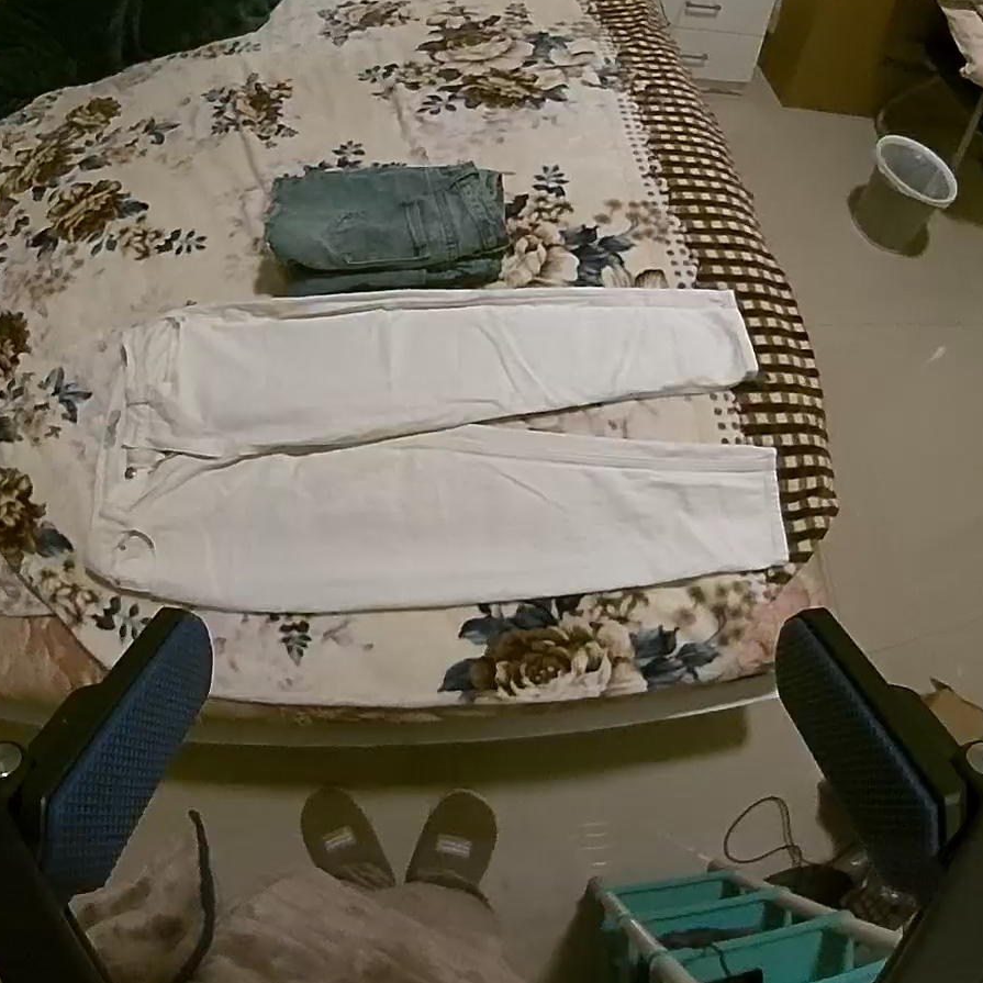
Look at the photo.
### The dark teal garment located at <391, 225>, length end to end in cm?
31.7 cm

### So which is further, the dark teal garment located at <391, 225> or the floral blanket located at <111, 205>?
the floral blanket

### Checking: how far is the nightstand from my camera right now in cm?
161.4 cm

